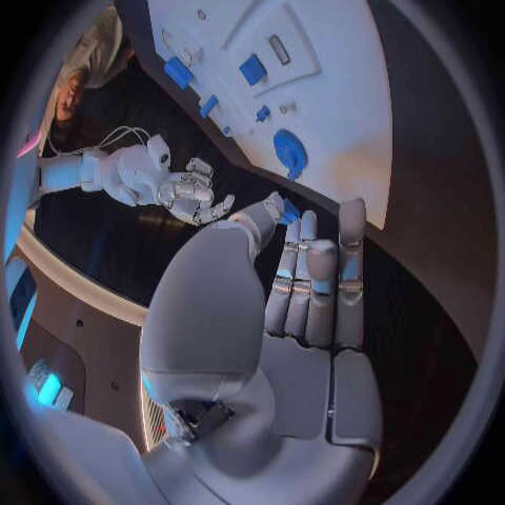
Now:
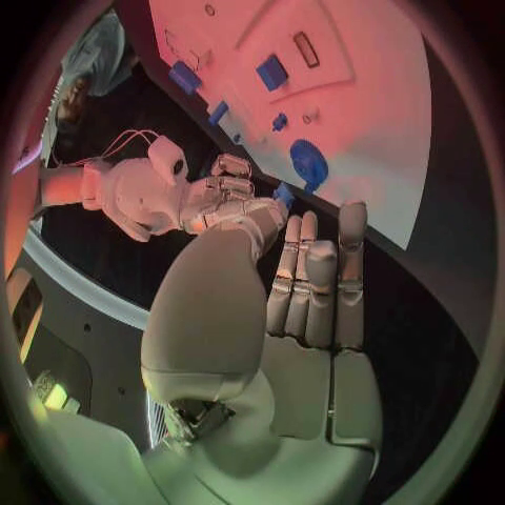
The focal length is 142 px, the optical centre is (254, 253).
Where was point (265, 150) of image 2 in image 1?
[252, 141]
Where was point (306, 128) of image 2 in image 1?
[286, 119]
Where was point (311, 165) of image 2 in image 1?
[292, 154]
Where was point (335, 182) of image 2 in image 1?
[314, 169]
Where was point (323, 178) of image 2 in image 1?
[303, 166]
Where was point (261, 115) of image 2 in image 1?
[247, 107]
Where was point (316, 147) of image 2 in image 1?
[296, 137]
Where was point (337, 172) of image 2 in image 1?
[315, 159]
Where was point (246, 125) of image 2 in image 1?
[234, 117]
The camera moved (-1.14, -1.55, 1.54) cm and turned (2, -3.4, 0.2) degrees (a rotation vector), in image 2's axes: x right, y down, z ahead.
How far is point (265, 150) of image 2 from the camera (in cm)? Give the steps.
Match in image 1: (252, 141)
Lens distortion: too large to triangulate
Depth ≈ 25.9 cm
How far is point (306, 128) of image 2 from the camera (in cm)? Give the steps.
Match in image 1: (286, 119)
Lens distortion: too large to triangulate
Depth ≈ 13.3 cm
